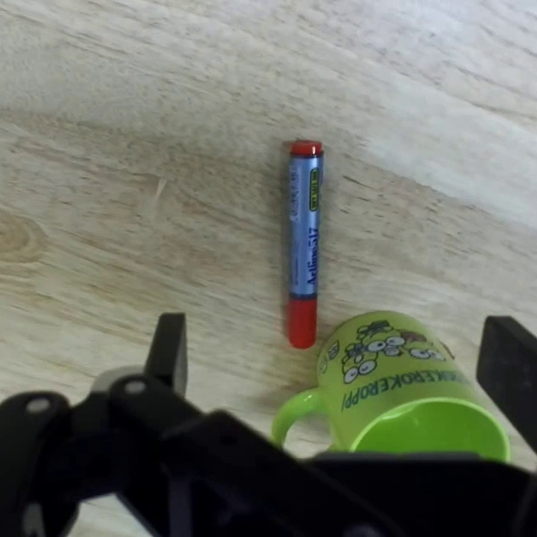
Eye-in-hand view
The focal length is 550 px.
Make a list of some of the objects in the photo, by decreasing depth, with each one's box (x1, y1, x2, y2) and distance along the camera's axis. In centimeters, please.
- blue and red marker: [288, 140, 323, 348]; 30.0 cm
- green cup: [271, 312, 510, 462]; 28.7 cm

